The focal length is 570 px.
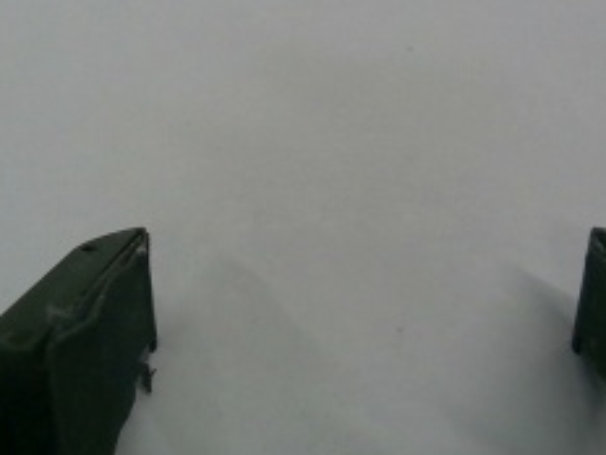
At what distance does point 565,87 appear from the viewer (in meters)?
0.136

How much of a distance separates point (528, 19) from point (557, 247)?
68mm

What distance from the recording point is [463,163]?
12.4 cm

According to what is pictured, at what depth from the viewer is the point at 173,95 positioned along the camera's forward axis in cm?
13.5

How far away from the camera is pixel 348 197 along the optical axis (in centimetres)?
12.0

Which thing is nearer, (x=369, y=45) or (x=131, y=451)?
(x=131, y=451)

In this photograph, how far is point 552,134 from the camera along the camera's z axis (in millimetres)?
128

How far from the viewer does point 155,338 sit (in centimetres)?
10.4

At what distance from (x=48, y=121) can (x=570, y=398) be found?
0.410 feet

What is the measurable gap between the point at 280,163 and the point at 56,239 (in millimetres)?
49

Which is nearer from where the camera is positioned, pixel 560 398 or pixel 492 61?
pixel 560 398

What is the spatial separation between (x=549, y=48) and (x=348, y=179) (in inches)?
2.65

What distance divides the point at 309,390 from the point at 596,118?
92 millimetres

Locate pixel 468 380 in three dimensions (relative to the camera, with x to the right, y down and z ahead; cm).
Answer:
(3.0, 2.8, 10.1)

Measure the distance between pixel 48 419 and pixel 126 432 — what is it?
4.0cm

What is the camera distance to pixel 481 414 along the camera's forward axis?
0.323ft

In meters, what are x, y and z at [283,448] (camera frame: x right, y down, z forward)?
(-0.003, 0.038, 0.097)

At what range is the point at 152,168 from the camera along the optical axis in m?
0.125

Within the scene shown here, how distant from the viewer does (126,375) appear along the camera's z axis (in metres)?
0.080

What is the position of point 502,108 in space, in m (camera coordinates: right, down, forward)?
(0.047, -0.028, 0.131)
